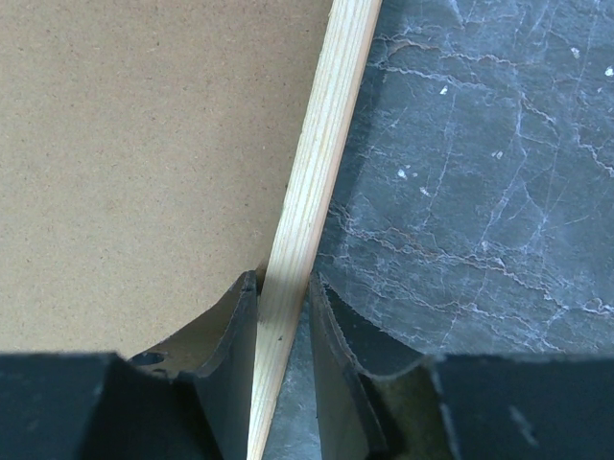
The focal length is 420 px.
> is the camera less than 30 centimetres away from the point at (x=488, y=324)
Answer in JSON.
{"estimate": true}
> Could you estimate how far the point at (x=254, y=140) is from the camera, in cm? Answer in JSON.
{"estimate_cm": 15}
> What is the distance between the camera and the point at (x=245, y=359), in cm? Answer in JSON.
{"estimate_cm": 10}
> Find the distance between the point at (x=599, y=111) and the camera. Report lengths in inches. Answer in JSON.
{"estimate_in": 6}
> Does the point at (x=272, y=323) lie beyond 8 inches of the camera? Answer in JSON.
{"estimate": false}
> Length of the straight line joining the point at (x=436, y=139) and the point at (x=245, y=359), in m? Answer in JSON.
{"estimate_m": 0.11}
